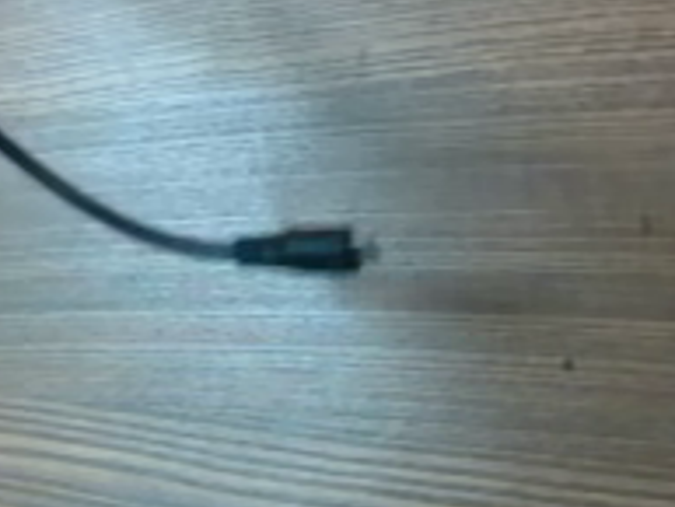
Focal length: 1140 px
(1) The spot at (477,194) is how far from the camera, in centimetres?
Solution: Roughly 37.7 cm from the viewpoint.
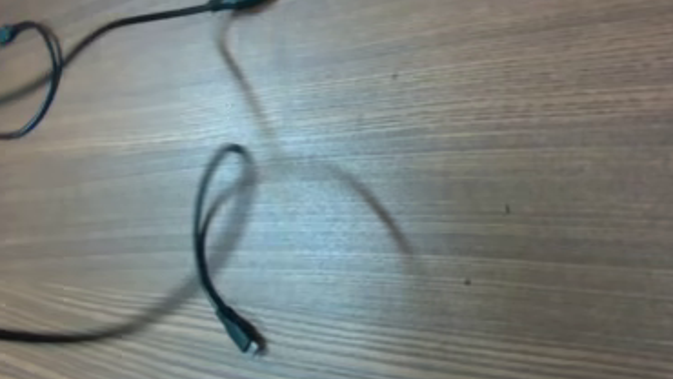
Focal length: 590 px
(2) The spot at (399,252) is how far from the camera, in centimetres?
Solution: Roughly 37.6 cm from the viewpoint.
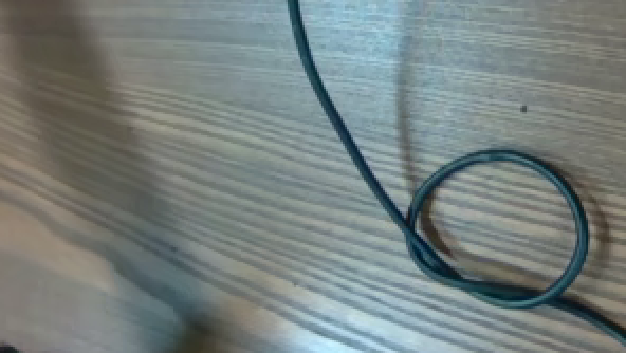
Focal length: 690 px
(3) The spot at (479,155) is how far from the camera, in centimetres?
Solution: Roughly 34.1 cm from the viewpoint.
